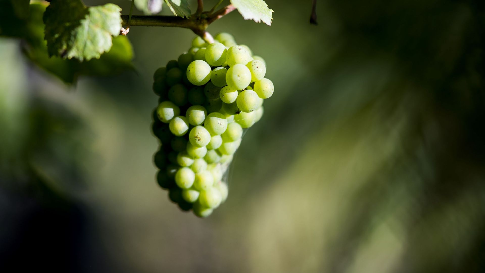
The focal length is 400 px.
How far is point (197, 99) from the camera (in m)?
0.249
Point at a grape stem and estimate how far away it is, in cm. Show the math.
Location: (181, 22)
Opposite edges: (122, 22), (235, 8)
Apparent size = sqrt((235 - 122)^2 + (22 - 8)^2) = 114 px
True size: about 6.8 cm
Distance from the camera = focal length * true size / apparent size = 400 * 6.8 / 114 = 23.9 cm
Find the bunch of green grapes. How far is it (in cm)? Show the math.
Location: (204, 117)
Opposite edges: (181, 208), (228, 34)
Apparent size = sqrt((228 - 181)^2 + (208 - 34)^2) = 180 px
True size: about 11.2 cm
Distance from the camera = focal length * true size / apparent size = 400 * 11.2 / 180 = 24.9 cm
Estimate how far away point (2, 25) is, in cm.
28.4
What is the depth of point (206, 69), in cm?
23.2
